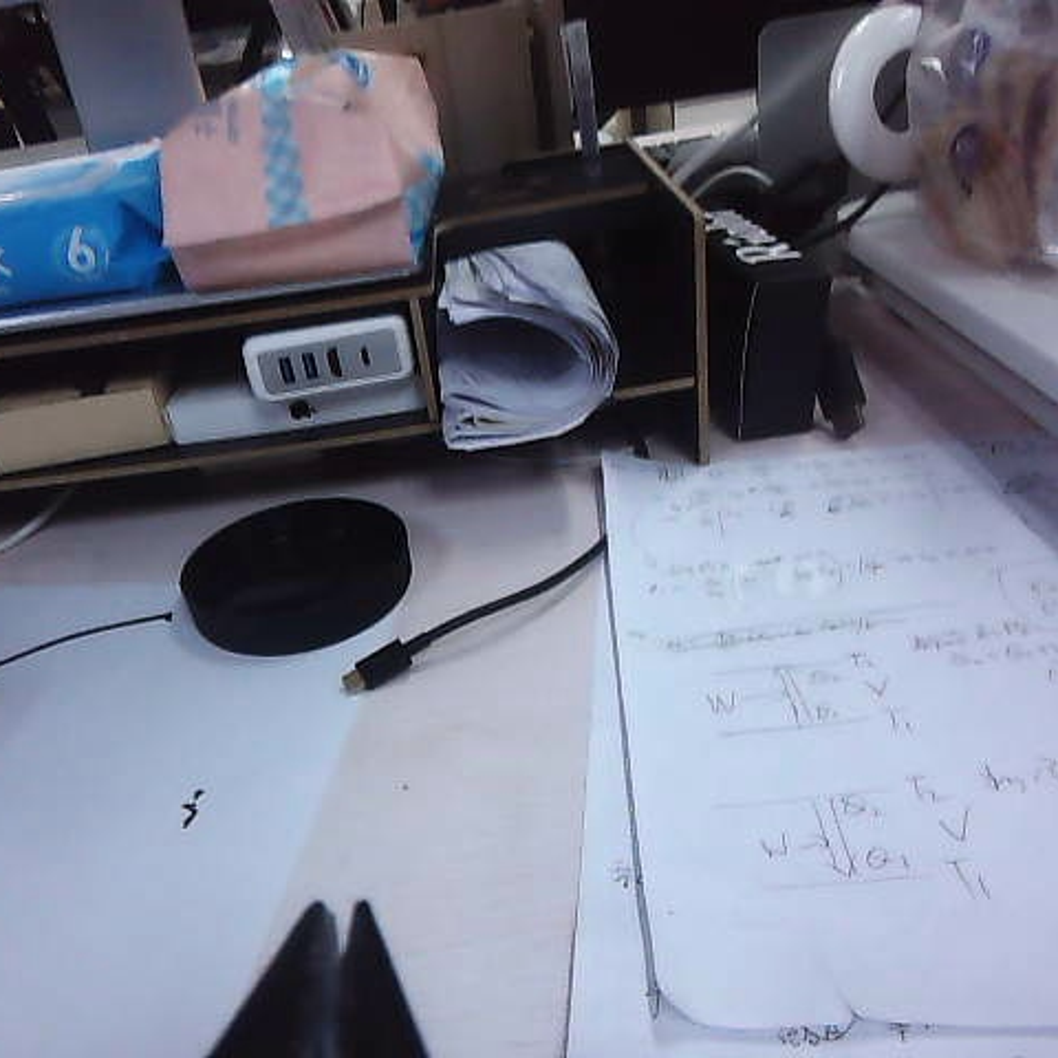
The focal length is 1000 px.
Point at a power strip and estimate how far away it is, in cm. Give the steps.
Position in the image: (303, 362)
Edge pixels: (248, 371), (408, 345)
Size in pixels = sqrt((408 - 248)**2 + (371 - 345)**2) = 162 px
True size ~ 7.5 cm
Depth = focal length * true size / size in pixels = 1000 * 7.5 / 162 = 46.3 cm
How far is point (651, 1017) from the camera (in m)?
0.242
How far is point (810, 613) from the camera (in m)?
0.369
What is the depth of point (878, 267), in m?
0.548
